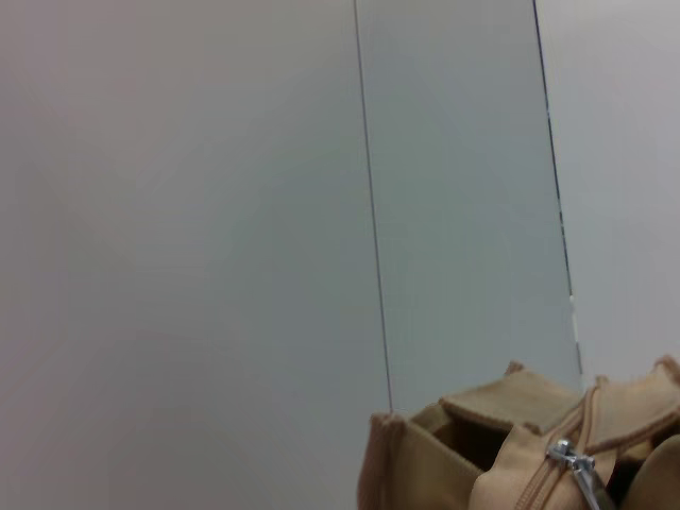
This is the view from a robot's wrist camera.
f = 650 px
Q: I need to know: is the spot at (x=600, y=83) nearer the camera than the spot at (x=106, y=211) is? Answer in JSON.
A: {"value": false}
Q: How far does the camera sit from the spot at (x=139, y=240)? Answer in m. Answer in JSON.
A: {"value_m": 0.500}
Q: Determine whether the spot at (x=275, y=167) or the spot at (x=472, y=372) is closer to the camera. Answer in JSON.
A: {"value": "spot at (x=275, y=167)"}
